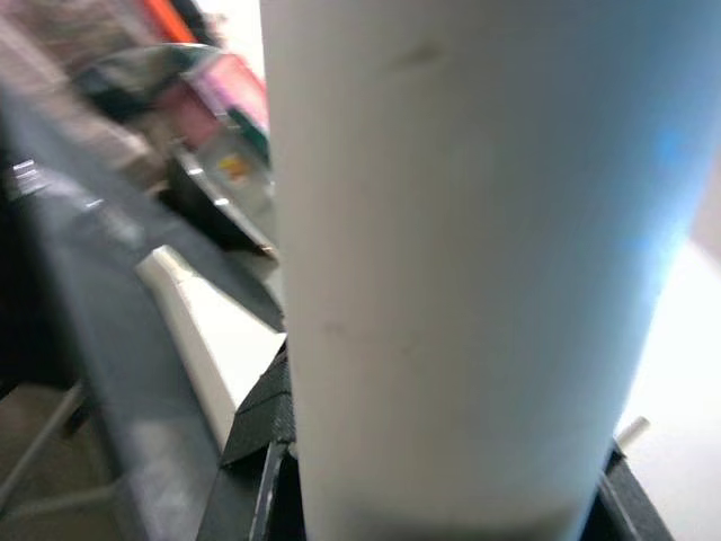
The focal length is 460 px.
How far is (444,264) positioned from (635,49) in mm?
25

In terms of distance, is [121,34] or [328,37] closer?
[328,37]

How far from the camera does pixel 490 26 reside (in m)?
0.039

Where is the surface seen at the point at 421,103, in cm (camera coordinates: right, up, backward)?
(0.6, 1.6, -4.2)

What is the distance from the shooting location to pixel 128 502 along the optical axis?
34.4cm

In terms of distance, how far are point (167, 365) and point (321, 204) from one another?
499 millimetres

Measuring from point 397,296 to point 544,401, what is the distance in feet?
0.073

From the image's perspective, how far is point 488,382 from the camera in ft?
0.168

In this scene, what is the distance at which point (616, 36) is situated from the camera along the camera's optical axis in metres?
0.039

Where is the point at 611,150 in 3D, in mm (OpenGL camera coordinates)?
(23, 11, -42)

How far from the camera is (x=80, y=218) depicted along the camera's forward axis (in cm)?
55.2

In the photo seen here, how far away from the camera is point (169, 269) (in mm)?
616

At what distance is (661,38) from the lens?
39 mm

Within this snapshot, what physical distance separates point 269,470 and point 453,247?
0.137ft

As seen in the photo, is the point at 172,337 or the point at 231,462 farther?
the point at 172,337

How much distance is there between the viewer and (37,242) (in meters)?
0.482

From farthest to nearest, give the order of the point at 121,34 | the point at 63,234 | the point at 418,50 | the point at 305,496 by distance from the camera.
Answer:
the point at 121,34 → the point at 63,234 → the point at 305,496 → the point at 418,50

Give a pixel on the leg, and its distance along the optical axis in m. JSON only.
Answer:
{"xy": [473, 259], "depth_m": 0.046}
